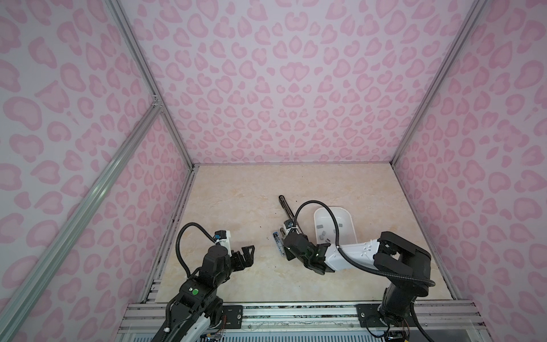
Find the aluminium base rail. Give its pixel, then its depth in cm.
(440, 319), 74.4 cm
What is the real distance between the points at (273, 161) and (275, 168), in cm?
6.0
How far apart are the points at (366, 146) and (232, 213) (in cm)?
80.5
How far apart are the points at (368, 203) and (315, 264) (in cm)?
54.5
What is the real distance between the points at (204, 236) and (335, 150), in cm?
84.0
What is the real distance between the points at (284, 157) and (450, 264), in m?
0.909
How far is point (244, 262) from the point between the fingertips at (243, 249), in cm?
9.4
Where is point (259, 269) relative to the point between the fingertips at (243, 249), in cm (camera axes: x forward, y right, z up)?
4.4, 5.8, -9.5
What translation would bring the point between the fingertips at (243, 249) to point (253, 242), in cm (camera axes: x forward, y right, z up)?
12.1, 2.6, -0.7
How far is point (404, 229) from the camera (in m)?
0.970
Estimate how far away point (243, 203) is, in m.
1.066
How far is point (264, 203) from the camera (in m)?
1.062
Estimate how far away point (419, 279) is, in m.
0.451
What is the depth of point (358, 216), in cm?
101.5
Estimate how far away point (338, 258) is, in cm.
59.0
